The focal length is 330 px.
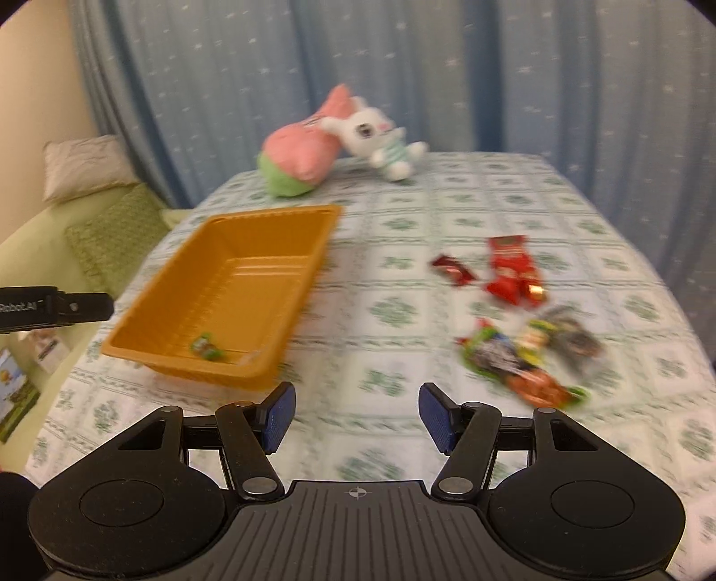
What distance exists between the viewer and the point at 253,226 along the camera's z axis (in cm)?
43.9

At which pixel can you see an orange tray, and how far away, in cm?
(309, 264), 32.0 cm

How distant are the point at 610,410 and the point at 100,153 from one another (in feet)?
5.479

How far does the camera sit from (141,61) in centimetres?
82.7

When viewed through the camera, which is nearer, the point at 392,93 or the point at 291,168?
the point at 291,168

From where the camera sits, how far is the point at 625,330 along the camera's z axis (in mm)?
268

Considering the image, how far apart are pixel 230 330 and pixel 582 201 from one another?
0.580 metres

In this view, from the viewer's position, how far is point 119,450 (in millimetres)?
58

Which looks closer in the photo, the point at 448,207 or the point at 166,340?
the point at 166,340

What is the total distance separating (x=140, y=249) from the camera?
1.059m

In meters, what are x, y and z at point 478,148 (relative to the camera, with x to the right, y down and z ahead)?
(0.301, -0.400, 0.722)

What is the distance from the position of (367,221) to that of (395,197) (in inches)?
3.67

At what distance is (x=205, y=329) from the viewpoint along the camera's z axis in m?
0.367

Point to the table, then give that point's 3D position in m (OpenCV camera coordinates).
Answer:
(403, 286), at (0.052, -0.026, 0.371)

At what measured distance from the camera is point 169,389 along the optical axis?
30.4 cm

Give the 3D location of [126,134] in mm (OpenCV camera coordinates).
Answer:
(-1000, -763, 1048)

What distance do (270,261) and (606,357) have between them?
423 millimetres

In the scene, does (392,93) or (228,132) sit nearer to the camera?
(392,93)

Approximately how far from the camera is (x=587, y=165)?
0.662m
